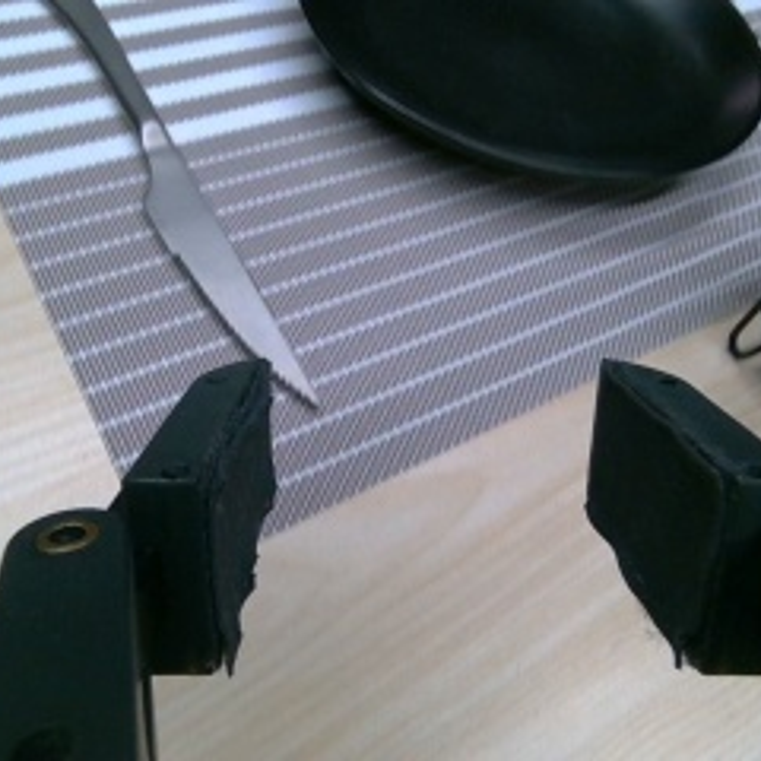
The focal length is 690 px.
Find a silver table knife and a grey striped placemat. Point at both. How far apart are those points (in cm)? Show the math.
Silver table knife: at (182, 223), depth ≈ 23.6 cm
Grey striped placemat: at (467, 271), depth ≈ 24.9 cm
Difference across the image ≈ 10.1 cm
Depth difference = 24.9 − 23.6 = 1.3 cm
Total distance = √(difference across the image² + depth difference²) = √(10.1² + 1.3²) = 10.2 cm
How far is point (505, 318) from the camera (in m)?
0.241
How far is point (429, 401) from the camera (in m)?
0.219
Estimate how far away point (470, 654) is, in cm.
18.2
